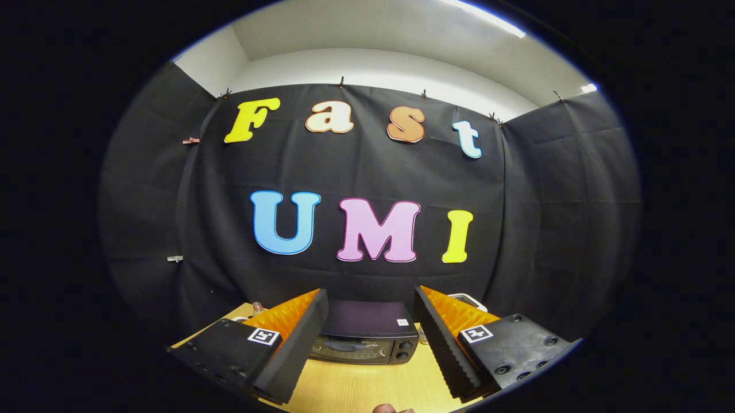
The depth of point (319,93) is 810 mm.
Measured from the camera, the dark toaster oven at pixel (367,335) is 368 mm away.
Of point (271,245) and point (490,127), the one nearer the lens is point (271,245).
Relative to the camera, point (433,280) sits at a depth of 815 mm.
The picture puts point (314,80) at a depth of 827 mm.
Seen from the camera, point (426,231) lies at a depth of 828 mm.
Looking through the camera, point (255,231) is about 725 mm away.
